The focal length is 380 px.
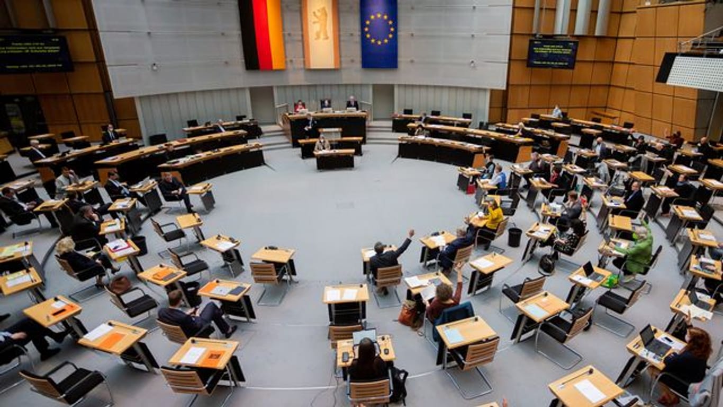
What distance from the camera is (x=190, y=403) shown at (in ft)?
17.3

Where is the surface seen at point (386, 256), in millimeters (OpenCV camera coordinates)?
(463, 1001, 7230)

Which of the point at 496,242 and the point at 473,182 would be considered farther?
the point at 473,182

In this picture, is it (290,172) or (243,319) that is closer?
(243,319)

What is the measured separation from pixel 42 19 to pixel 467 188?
60.4 ft

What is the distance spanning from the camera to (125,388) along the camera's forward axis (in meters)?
5.48

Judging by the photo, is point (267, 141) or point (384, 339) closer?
point (384, 339)

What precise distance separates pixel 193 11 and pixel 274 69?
449 centimetres

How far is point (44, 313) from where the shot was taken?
5.93 m

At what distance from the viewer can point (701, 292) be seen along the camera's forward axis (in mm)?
6492

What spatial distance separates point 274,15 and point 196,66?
4.70 m

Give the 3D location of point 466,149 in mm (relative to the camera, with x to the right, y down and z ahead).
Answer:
(4118, -2137, 15133)

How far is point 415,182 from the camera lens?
45.7 feet

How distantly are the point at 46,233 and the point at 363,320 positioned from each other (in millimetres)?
9035

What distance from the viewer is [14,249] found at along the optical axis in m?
7.76

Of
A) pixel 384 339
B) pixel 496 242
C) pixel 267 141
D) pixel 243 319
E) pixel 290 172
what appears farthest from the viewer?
pixel 267 141

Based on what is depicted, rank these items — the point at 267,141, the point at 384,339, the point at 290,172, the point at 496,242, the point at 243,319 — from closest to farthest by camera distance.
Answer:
the point at 384,339
the point at 243,319
the point at 496,242
the point at 290,172
the point at 267,141

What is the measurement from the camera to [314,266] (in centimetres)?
862

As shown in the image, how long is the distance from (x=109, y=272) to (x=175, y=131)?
12.2 meters

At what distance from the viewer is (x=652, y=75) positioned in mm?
17078

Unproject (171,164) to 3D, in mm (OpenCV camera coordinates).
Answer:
(-6691, -1387, 13508)

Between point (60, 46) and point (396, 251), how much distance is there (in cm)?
1715

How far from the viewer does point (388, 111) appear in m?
23.1
